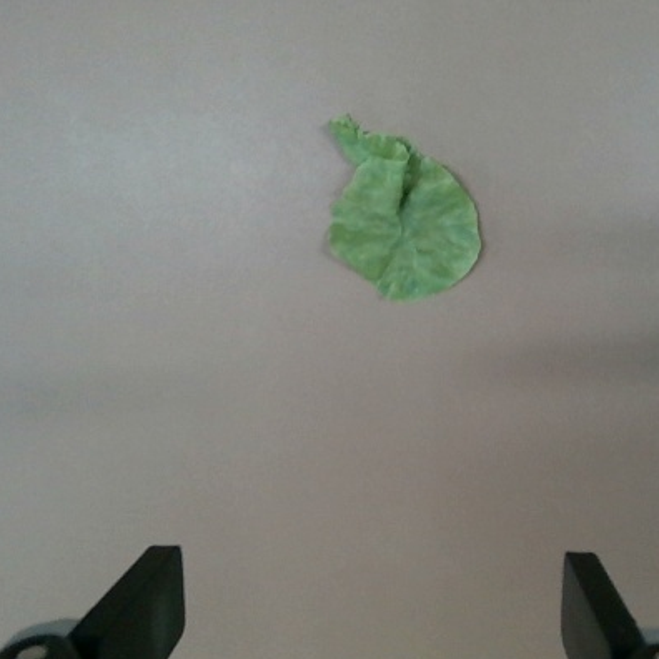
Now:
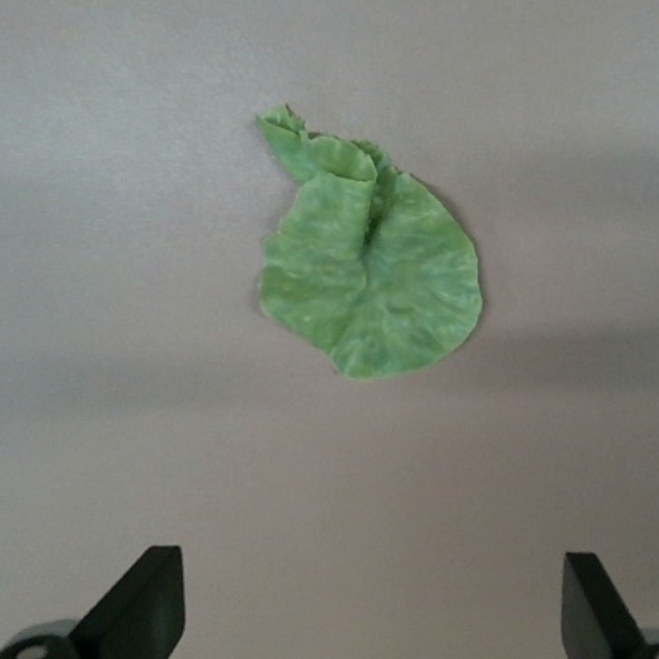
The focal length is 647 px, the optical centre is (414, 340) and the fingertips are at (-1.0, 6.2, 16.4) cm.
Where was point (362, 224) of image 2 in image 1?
[398, 190]
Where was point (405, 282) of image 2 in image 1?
[428, 231]
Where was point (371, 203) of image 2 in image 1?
[404, 178]
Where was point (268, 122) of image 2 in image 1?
[336, 124]
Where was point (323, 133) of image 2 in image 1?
[373, 131]
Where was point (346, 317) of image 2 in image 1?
[388, 256]
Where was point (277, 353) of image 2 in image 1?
[340, 284]
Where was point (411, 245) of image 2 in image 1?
[432, 205]
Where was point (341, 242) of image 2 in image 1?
[385, 202]
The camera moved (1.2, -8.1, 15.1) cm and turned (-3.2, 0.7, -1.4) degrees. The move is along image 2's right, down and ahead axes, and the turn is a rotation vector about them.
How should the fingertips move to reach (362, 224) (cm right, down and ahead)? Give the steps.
Match in image 1: (398, 190)
Lens distortion: small
Without the rotation = (398, 190) rotated by (3.2, -0.7, 1.4) degrees = (394, 151)
Parallax in y = 151 - 224 = -73 px
Pixels from centre = 151 - 340 = -189 px
Depth = (focal length * move down - pixels from centre * move ahead) / parallax = (647 * (-8.1) - (-189) * 15.1) / (-73) = (-5240.7 - (-2853.9)) / (-73) = -2386.8 / (-73) = 32.7 cm
Right of the camera = (x - centre x) * depth / focal length = (362 - 414) * 32.7 / 647 = -2.6 cm
Down from the camera = (y - centre y) * depth / focal length = (224 - 340) * 32.7 / 647 = -5.9 cm
From the fingertips = (right, down, depth) - fingertips = (-2.6, -5.9, 32.7) - (-1.0, 6.2, 16.4) = (-1.6, -12.1, 16.3) cm
If I closed now, would that point be between the fingertips? no
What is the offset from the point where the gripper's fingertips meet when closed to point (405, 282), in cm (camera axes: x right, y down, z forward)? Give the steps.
Match in image 1: (428, 231)
Lens distortion: small
Without the rotation = (428, 231) rotated by (3.2, -0.7, 1.4) degrees = (423, 194)
Parallax in y = 194 - 282 = -88 px
Pixels from centre = 194 - 340 = -146 px
Depth = (focal length * move down - pixels from centre * move ahead) / parallax = (647 * (-8.1) - (-146) * 15.1) / (-88) = (-5240.7 - (-2204.6)) / (-88) = -3036.1 / (-88) = 34.5 cm
Right of the camera = (x - centre x) * depth / focal length = (405 - 414) * 34.5 / 647 = -0.5 cm
Down from the camera = (y - centre y) * depth / focal length = (282 - 340) * 34.5 / 647 = -3.1 cm
From the fingertips = (right, down, depth) - fingertips = (-0.5, -3.1, 34.5) - (-1.0, 6.2, 16.4) = (0.5, -9.3, 18.1) cm
If I closed now, would that point be between the fingertips? no
